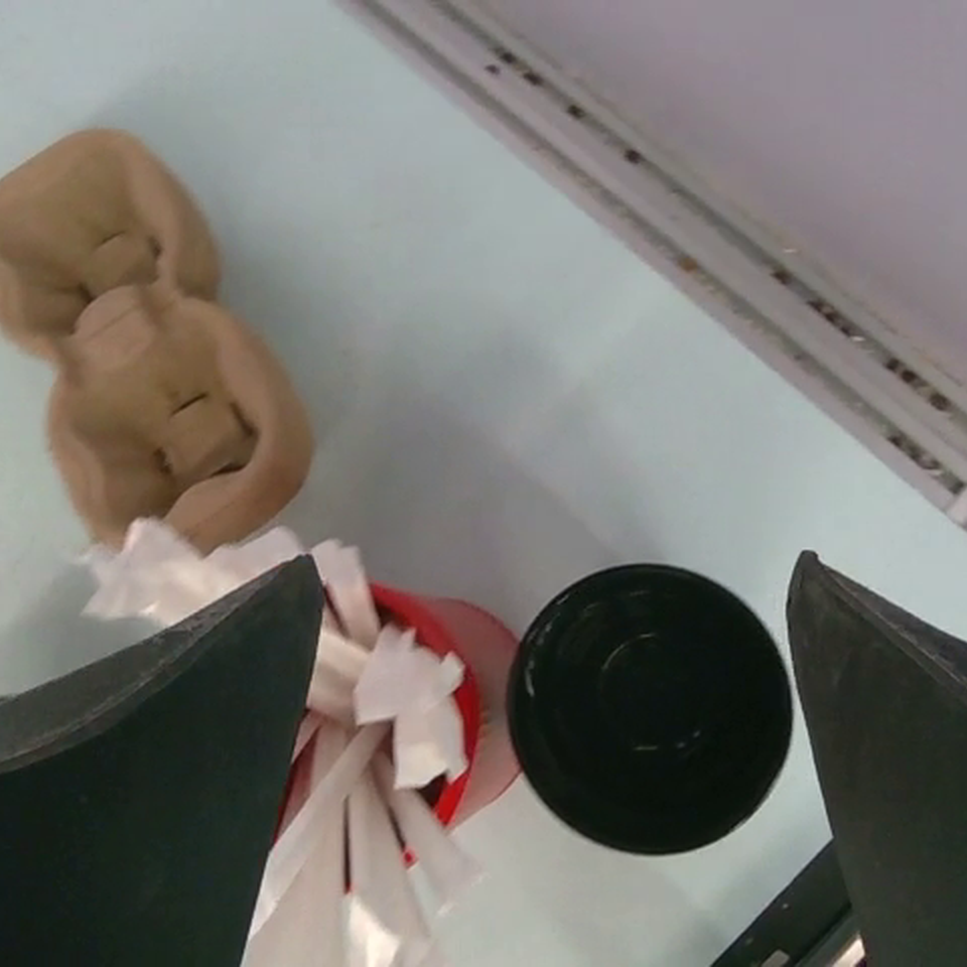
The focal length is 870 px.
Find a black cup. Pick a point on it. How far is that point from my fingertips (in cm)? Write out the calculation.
Where the fingertips would meet: pixel (550, 583), depth ~ 14.9 cm
Black cup: pixel (649, 679), depth ~ 35.8 cm
Forward = object depth - fingertip depth = 35.8 - 14.9 = 20.9 cm
Right of the fingertips ~ 3.9 cm
Down from the fingertips ~ 6.4 cm
Total distance = sqrt(forward**2 + right**2 + down**2) = sqrt(20.9**2 + 3.9**2 + 6.4**2) = 22.2 cm
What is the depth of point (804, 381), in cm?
44.4
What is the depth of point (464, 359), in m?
0.46
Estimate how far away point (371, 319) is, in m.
0.47
